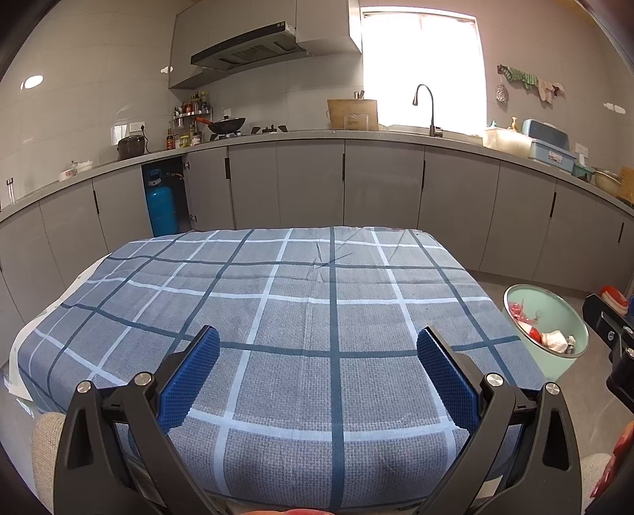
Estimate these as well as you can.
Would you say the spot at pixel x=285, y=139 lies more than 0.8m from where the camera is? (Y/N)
Y
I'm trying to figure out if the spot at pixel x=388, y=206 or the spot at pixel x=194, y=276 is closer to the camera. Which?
The spot at pixel x=194, y=276
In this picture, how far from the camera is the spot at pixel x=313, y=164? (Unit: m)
Around 1.33m
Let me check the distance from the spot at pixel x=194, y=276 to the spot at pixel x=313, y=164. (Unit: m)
Around 1.09m
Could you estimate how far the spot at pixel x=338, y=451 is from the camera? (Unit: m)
Around 0.16m
